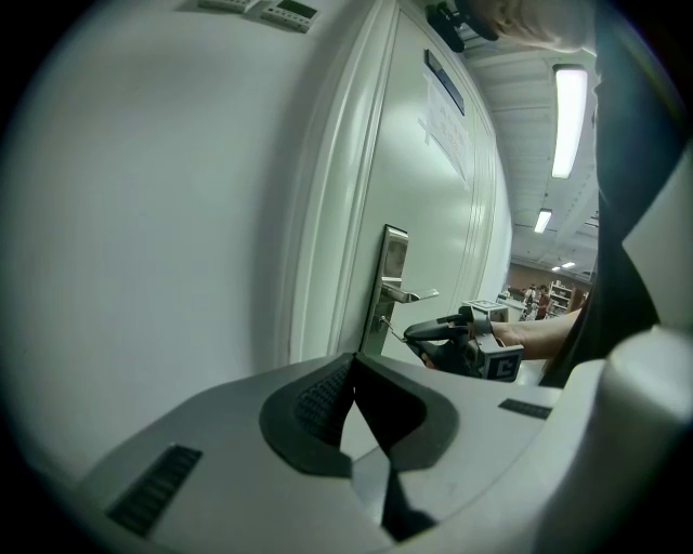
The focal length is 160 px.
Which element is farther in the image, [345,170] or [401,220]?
[401,220]

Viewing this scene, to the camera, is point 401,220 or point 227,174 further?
point 401,220

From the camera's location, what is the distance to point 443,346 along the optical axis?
0.25 m

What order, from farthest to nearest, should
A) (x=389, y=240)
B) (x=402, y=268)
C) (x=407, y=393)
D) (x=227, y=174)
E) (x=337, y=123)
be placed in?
(x=402, y=268) > (x=389, y=240) > (x=337, y=123) > (x=227, y=174) > (x=407, y=393)

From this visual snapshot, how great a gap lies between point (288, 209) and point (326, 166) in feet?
0.24

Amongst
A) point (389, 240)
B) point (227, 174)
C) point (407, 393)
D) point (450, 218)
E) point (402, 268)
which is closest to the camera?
point (407, 393)

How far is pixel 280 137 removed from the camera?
0.523 feet

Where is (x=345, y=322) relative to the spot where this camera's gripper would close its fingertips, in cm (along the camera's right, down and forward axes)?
(-1.4, 3.9, 19.5)

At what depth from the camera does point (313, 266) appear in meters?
0.22

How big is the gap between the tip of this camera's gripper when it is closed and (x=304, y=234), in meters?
0.15

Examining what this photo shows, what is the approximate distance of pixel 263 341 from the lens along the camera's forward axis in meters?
0.21

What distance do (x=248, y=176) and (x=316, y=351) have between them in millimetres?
275

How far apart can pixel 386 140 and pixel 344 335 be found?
39.5cm

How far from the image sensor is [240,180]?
0.15m

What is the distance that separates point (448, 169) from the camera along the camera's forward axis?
0.41m

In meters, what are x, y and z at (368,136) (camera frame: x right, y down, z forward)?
(0.034, -0.239, 0.231)

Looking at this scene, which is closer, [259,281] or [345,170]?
[259,281]

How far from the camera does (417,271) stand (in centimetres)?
41.3

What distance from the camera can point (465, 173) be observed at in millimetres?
492

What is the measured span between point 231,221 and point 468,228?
0.79 m

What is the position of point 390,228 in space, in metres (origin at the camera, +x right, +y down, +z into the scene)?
(0.081, -0.091, 0.308)

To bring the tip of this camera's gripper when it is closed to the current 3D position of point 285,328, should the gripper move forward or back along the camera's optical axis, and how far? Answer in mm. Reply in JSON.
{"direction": "forward", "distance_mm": 105}

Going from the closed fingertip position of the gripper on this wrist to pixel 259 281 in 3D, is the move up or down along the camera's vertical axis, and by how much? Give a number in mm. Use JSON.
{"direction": "up", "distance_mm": 45}

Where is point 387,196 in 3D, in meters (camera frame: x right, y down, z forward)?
(0.074, -0.152, 0.293)

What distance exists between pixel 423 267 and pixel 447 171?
1.047 feet

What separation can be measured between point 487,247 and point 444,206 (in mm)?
685

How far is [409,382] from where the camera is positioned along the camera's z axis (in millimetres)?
67
